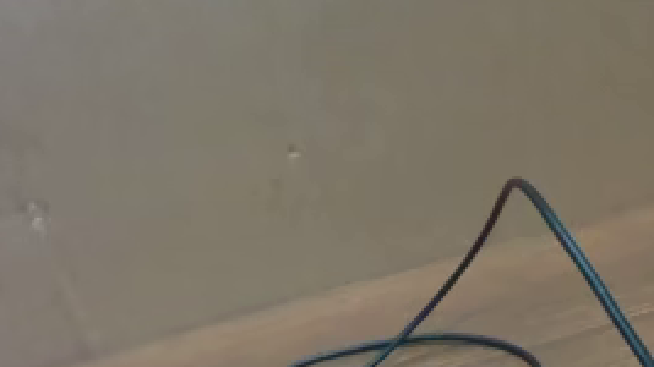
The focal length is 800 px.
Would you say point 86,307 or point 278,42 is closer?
point 278,42

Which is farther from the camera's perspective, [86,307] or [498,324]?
[86,307]

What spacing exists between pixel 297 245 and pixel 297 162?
66mm

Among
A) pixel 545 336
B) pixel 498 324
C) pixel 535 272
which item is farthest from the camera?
pixel 535 272

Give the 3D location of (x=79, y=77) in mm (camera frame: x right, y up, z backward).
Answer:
(-165, 71, -594)

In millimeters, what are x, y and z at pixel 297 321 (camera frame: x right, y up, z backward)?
(-20, -103, -598)

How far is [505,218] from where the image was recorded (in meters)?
0.625

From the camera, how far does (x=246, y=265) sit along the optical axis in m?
0.630

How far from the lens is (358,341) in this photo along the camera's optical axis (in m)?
0.541

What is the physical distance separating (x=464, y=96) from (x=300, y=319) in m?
0.207

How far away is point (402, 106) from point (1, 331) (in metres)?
0.346

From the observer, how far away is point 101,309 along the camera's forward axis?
63.8 centimetres

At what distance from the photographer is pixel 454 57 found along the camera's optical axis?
591 mm

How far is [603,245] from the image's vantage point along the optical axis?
56.8 centimetres

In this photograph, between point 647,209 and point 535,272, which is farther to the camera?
point 647,209

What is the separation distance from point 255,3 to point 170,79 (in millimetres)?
80

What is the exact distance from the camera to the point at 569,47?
59.0cm

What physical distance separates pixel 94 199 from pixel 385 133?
0.709 feet

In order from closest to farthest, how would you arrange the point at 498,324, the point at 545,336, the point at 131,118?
the point at 545,336
the point at 498,324
the point at 131,118

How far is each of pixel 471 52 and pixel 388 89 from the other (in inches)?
2.65

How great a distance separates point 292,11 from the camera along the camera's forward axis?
1.912 ft

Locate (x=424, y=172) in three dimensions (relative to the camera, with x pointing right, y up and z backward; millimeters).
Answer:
(77, 8, -614)

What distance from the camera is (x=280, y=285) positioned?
0.635m
